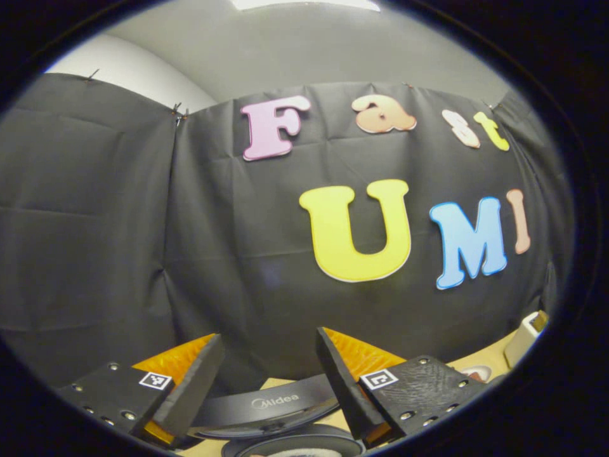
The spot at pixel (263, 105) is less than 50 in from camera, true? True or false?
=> True
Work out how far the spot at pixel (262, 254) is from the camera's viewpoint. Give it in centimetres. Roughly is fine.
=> Approximately 63 cm.
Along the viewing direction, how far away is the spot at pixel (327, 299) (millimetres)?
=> Approximately 585 mm.
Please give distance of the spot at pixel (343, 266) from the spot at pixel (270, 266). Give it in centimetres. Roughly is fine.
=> They're about 23 cm apart.
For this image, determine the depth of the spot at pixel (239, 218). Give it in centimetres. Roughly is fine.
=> About 67 cm from the camera.
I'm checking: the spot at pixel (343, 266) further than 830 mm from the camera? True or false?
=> False
